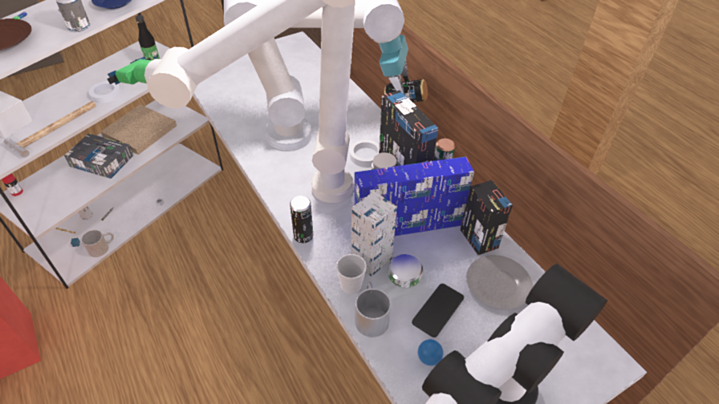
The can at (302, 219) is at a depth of 1.34 m.
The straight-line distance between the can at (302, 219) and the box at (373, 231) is 0.22 m.
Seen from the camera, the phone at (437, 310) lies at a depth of 1.28 m.
